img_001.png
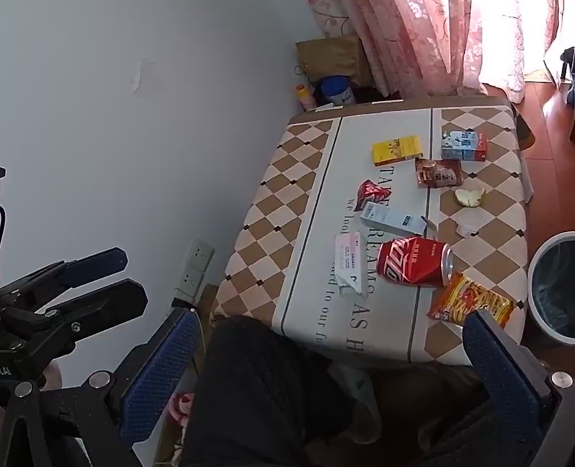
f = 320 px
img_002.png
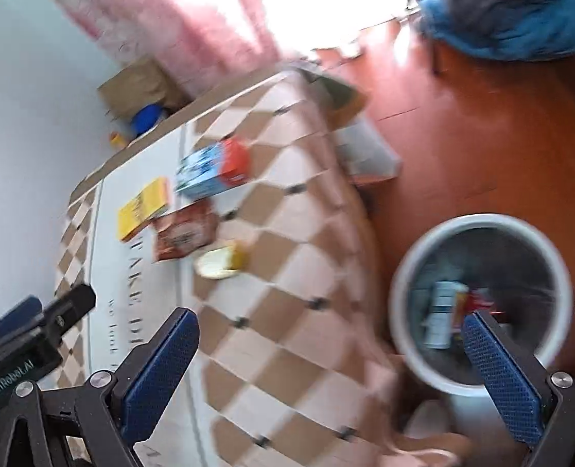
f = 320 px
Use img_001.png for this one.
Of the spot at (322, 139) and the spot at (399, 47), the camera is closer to the spot at (322, 139).
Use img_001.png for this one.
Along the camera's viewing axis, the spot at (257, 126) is 1.212 m out.
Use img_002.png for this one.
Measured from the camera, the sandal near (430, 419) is 0.429 m away.
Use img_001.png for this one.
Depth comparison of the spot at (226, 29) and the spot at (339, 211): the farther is the spot at (226, 29).
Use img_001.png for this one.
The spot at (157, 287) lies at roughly 0.913 m from the camera.
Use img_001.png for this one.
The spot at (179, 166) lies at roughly 0.941 m from the camera.
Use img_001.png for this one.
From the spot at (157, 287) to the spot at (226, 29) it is 0.930 m.
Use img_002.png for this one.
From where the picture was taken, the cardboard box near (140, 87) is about 1.064 m away.
